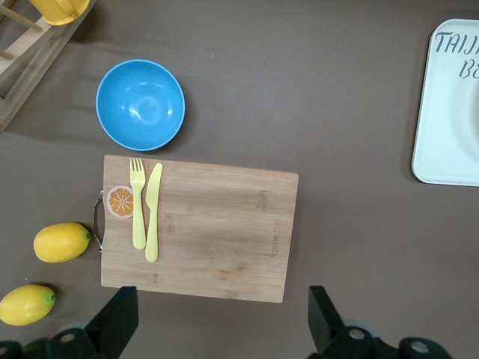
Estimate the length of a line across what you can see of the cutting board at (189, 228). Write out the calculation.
Real size: about 32.1 cm
Edge pixels: (105, 220), (290, 238)
Size in the image = sqrt((290 - 105)^2 + (238 - 220)^2) = 186 px
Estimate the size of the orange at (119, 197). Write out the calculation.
Real size: about 5.7 cm
Edge pixels: (119, 185), (119, 218)
Size in the image = 218 - 185 = 33 px
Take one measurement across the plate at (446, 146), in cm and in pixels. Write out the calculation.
Real size: about 26.9 cm
Edge pixels: (445, 22), (445, 184)
Size in the image = 184 - 22 = 162 px
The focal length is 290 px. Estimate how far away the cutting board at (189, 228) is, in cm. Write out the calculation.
Distance = focal length * real size / size in the image = 290 * 32.1 / 186 = 50.0 cm
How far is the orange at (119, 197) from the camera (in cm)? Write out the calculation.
Distance = focal length * real size / size in the image = 290 * 5.7 / 33 = 50.1 cm
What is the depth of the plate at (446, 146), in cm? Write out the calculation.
Distance = focal length * real size / size in the image = 290 * 26.9 / 162 = 48.2 cm
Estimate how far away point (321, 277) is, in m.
0.529
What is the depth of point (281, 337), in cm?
54.5
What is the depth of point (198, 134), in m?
0.490
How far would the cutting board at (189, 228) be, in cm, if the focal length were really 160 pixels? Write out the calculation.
Distance = focal length * real size / size in the image = 160 * 32.1 / 186 = 27.6 cm
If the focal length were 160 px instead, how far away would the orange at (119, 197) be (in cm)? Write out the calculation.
Distance = focal length * real size / size in the image = 160 * 5.7 / 33 = 27.6 cm
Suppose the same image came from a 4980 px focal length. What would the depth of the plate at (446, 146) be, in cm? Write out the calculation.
Distance = focal length * real size / size in the image = 4980 * 26.9 / 162 = 826.9 cm
